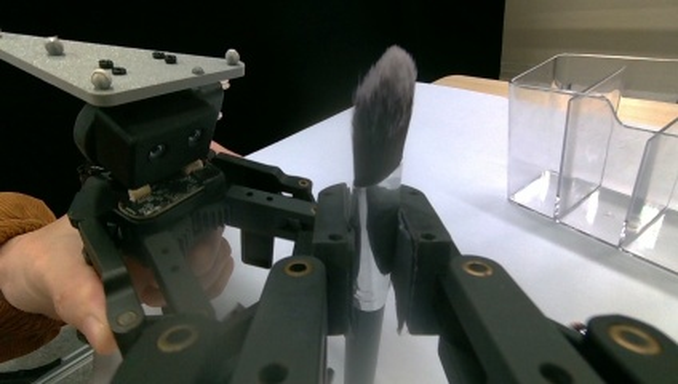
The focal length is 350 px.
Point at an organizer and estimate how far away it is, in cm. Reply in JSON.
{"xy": [594, 108], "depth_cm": 19.2}
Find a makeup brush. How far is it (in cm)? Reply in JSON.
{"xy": [373, 170], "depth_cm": 7.8}
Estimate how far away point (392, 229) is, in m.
0.085
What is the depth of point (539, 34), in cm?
137.0
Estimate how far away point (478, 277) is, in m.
0.067
